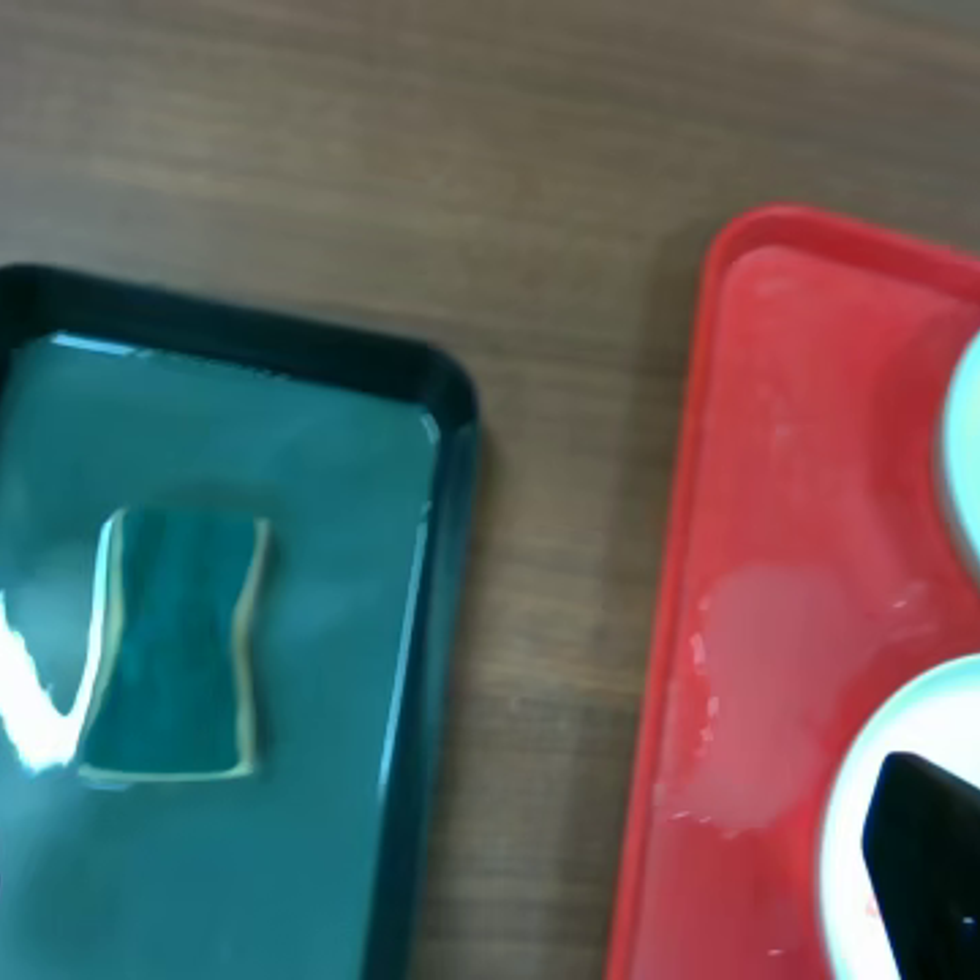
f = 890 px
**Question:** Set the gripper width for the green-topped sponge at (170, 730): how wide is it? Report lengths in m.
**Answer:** 0.049m

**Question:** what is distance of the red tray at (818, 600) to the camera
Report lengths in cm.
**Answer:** It's 36.0cm away.

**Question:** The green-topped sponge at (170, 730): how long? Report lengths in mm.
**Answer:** Probably 88mm.

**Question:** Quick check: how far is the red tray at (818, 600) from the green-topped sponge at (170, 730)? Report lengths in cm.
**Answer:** About 25.6cm, straight-line.

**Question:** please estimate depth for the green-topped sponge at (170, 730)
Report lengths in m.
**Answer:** It's roughly 0.281m from the lens.

